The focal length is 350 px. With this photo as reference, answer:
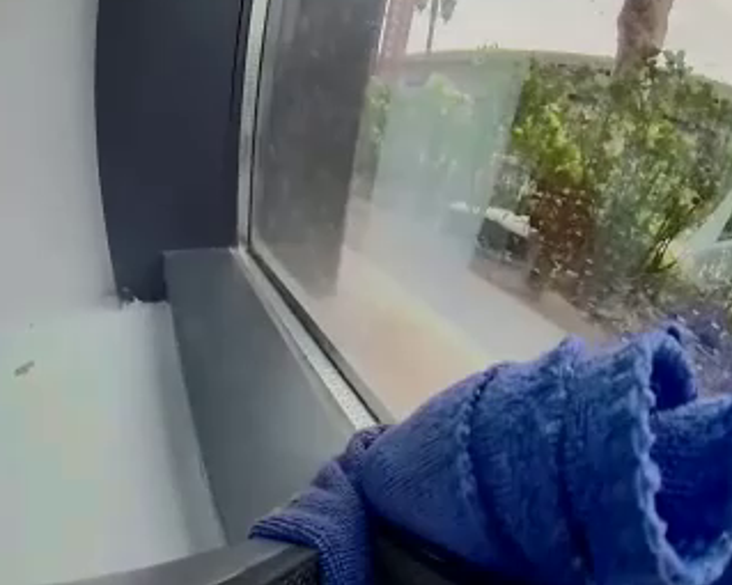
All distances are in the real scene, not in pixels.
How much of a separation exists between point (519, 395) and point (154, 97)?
341 mm

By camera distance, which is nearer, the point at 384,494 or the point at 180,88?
the point at 384,494

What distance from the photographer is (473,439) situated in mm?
70

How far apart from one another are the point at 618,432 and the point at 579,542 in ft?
0.08

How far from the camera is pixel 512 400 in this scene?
0.07 meters

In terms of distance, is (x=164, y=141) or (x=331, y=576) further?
(x=164, y=141)

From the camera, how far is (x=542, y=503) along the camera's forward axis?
5.5 cm

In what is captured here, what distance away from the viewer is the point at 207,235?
0.33 metres

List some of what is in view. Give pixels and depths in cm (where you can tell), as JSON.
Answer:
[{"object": "cloth", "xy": [632, 469], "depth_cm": 4.5}, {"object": "rail", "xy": [226, 395]}]

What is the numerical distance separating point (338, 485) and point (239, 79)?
330 mm

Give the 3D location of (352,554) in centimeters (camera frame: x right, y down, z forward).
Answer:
(-0.4, 7.6, 8.3)

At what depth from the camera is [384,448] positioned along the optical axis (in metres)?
0.09

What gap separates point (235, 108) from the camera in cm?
29.5

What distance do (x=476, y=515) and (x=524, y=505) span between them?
11 millimetres

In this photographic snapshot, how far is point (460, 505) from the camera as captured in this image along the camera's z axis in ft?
0.22

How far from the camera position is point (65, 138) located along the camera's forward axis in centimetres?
25.9

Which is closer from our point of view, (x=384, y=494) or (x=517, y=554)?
(x=517, y=554)

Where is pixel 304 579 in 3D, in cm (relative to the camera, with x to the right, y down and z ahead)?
(-1.7, 7.7, 7.3)
